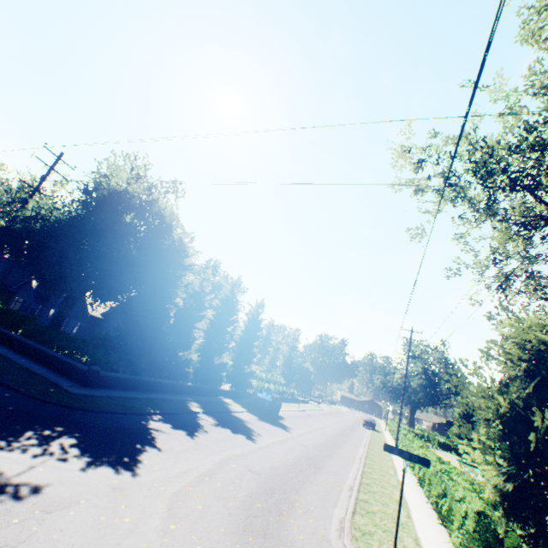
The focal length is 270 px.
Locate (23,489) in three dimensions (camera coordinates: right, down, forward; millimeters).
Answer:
(-4577, 3936, 5008)

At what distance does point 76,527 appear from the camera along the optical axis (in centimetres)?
455

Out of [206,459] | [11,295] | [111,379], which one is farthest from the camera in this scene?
[11,295]

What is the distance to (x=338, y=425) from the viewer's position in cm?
3425

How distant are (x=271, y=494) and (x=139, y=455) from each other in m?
4.07

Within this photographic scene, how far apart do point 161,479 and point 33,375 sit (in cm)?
920

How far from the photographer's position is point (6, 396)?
8.91 metres

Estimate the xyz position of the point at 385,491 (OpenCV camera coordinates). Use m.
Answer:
(4.95, 9.62, 12.14)

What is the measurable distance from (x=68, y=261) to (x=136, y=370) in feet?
24.2

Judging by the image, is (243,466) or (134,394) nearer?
(243,466)

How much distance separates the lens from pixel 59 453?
6.60 metres

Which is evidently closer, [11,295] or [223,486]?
[223,486]

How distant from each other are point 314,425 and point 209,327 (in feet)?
46.6

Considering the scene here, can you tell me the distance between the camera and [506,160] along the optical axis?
12422 mm

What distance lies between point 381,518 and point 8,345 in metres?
20.7

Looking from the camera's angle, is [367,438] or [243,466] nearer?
[243,466]

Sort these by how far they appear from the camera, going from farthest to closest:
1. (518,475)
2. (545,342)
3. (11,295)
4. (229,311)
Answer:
1. (11,295)
2. (229,311)
3. (545,342)
4. (518,475)

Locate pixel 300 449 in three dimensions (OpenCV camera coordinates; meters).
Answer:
(1.49, 9.70, 15.18)

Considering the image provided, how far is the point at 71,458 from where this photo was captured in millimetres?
6547

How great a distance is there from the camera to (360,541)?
6.96 m

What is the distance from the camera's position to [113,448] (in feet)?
25.6

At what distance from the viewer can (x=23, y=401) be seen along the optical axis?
9.02m

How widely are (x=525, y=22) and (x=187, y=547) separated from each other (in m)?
19.2
